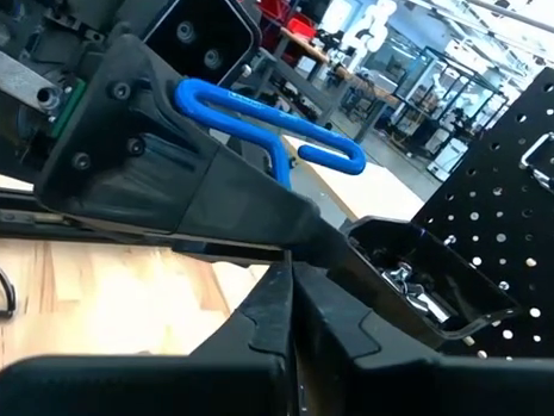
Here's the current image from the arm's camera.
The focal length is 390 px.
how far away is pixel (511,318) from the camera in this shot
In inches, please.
Pixel (511,318) sits 11.7 in from the camera.

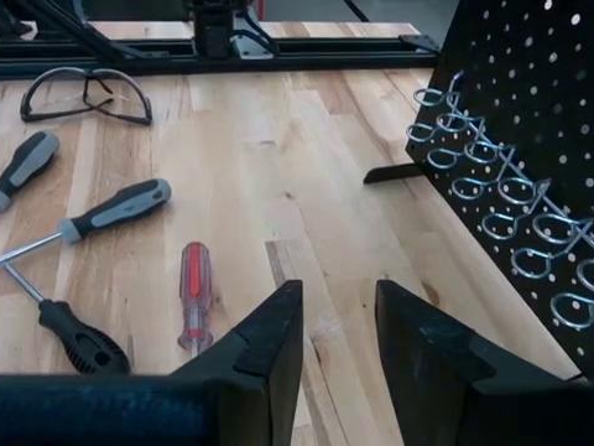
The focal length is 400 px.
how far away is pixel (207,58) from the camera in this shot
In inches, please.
Pixel (207,58) sits 22.3 in from the camera.

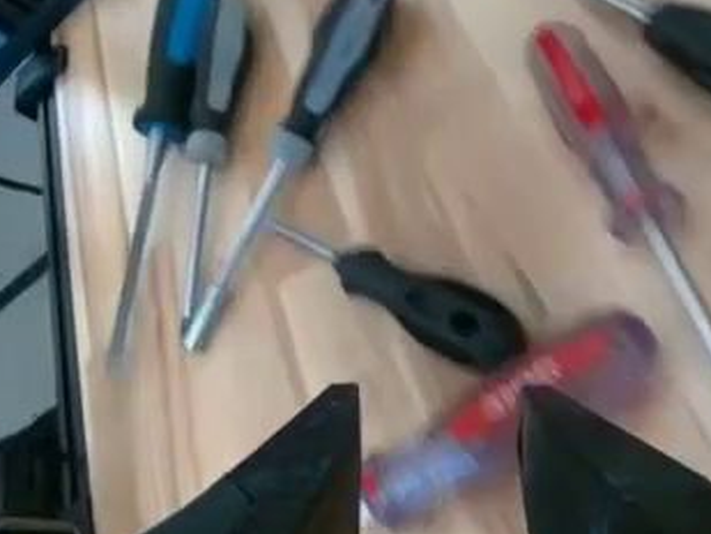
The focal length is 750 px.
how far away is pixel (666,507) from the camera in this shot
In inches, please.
Pixel (666,507) sits 2.6 in from the camera.

